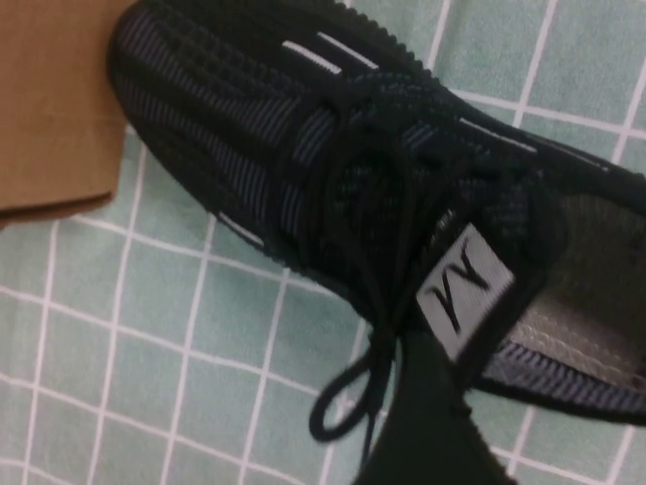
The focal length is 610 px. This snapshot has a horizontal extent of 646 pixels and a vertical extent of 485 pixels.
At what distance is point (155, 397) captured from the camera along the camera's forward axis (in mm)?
309

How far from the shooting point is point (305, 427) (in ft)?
0.956

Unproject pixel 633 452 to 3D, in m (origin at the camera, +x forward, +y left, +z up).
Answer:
(0.253, -0.129, -0.083)

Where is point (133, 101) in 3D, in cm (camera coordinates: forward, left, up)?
(24.1, 7.3, 5.9)

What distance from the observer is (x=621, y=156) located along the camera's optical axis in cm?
23.2

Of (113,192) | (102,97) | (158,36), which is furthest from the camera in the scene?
(113,192)

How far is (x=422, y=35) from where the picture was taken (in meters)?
0.243

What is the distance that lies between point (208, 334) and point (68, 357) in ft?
0.266

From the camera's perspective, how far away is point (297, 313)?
28.1cm

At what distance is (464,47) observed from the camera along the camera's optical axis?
0.787ft

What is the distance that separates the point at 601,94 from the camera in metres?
0.231

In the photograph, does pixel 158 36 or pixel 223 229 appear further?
pixel 223 229

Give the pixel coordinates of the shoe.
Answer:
[304,172]

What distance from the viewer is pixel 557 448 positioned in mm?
261

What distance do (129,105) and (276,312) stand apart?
0.362ft

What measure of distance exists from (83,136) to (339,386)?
0.505 ft

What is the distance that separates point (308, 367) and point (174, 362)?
6.9 centimetres

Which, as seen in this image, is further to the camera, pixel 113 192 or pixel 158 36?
pixel 113 192
